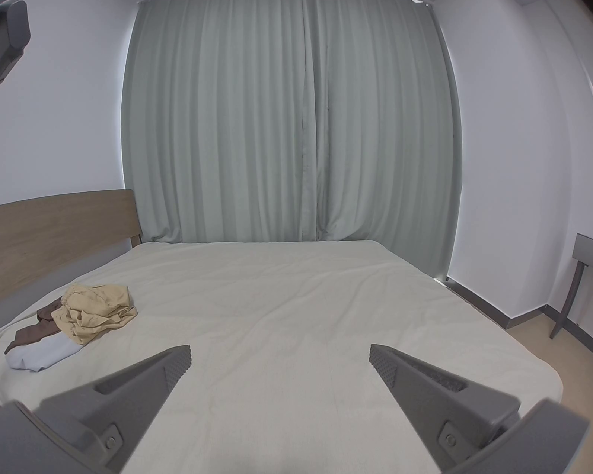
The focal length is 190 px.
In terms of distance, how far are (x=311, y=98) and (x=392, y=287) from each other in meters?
1.286

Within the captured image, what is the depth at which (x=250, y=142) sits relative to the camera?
1.298 metres

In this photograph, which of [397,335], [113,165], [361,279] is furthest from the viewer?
[113,165]

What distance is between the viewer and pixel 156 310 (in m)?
0.539

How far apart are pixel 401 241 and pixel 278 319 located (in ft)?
4.411

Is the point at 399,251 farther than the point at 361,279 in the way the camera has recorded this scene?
Yes

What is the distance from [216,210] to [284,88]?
1045mm

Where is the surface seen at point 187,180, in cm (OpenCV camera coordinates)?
(-82.8, -44.9, 133.0)

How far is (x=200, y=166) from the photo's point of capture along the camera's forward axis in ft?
4.209

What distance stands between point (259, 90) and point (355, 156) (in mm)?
841

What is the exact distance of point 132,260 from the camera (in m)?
0.953

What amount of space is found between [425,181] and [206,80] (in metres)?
1.848

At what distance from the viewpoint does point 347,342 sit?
0.451 metres

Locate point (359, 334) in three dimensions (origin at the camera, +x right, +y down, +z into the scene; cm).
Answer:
(17.7, 26.3, 47.9)

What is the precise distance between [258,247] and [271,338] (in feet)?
2.877

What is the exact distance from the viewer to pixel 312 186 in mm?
1367

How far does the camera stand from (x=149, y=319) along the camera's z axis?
485 mm

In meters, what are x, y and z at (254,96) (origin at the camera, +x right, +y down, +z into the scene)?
(-0.279, -1.013, 1.193)

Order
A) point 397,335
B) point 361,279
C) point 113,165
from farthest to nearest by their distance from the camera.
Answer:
point 113,165, point 361,279, point 397,335

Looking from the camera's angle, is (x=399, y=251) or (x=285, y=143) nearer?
(x=285, y=143)

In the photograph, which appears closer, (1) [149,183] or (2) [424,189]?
(1) [149,183]

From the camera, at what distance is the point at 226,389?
0.306 metres

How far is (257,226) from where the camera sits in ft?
4.811
